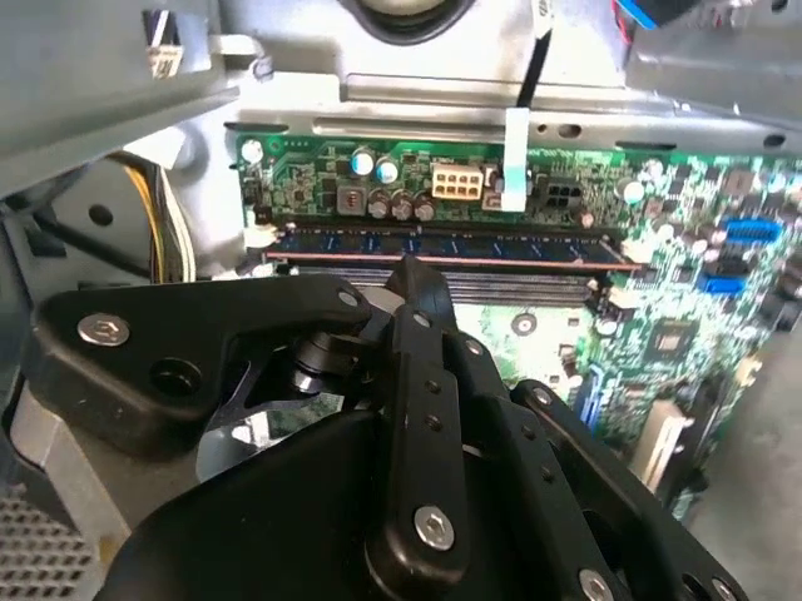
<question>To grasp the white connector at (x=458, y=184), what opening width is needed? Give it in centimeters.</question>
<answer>1.3 cm</answer>
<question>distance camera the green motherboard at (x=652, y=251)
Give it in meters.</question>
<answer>0.212 m</answer>
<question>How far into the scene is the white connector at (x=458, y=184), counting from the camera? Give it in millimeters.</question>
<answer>186 mm</answer>
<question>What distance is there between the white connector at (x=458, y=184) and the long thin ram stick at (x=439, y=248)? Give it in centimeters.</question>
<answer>2.6 cm</answer>
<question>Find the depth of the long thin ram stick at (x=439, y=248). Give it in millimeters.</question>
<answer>184 mm</answer>
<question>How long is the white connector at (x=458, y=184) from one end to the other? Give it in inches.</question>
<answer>0.8 in</answer>
